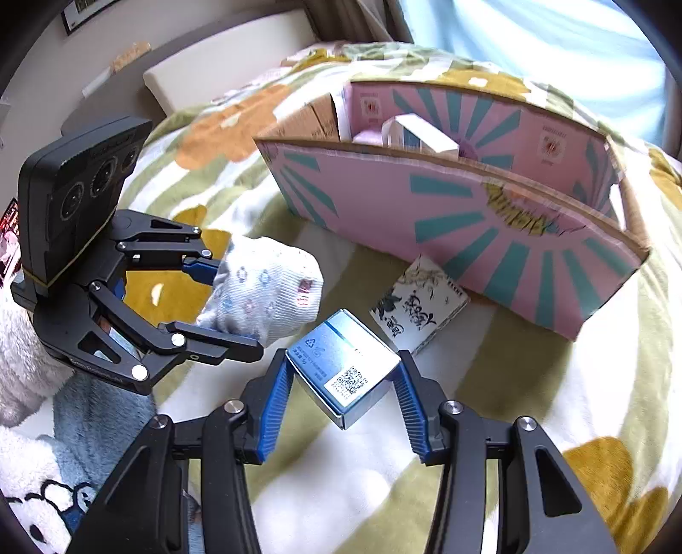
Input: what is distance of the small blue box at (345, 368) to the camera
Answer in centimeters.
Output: Close to 10.3 centimeters.
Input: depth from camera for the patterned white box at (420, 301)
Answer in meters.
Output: I'd say 0.179 meters.
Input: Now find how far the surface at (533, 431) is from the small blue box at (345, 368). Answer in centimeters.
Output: They're about 7.7 centimeters apart.
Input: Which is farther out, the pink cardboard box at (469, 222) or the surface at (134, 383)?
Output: It's the pink cardboard box at (469, 222).
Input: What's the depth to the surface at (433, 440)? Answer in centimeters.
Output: About 6.8 centimeters.
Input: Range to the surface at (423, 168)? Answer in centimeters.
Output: Somewhere near 13.3 centimeters.
